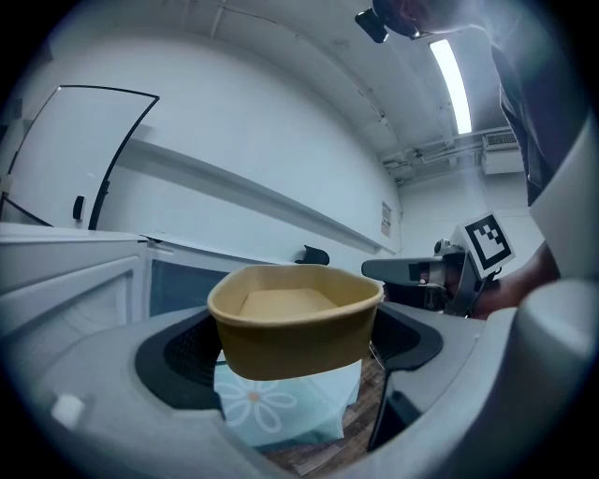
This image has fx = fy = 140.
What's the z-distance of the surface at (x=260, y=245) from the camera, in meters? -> Around 1.110 meters
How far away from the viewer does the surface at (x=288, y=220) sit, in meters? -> Around 1.264 meters
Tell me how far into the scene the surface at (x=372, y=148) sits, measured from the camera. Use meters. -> Around 2.064 meters
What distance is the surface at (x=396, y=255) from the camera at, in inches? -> Around 98.8 inches
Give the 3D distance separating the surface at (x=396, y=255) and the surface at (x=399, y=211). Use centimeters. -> Around 93.3 centimeters
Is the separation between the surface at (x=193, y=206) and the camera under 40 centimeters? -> Nope
